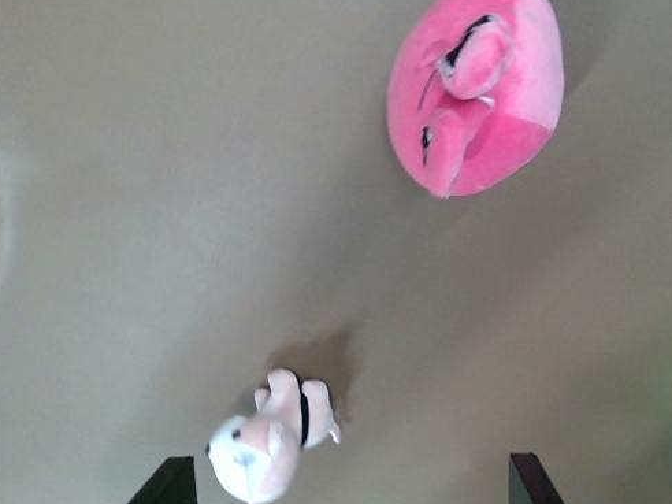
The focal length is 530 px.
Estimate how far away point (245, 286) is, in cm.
69.0
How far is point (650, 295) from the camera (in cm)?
64.8
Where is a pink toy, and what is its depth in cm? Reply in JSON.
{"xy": [476, 76], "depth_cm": 35.3}
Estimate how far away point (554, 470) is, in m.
0.840
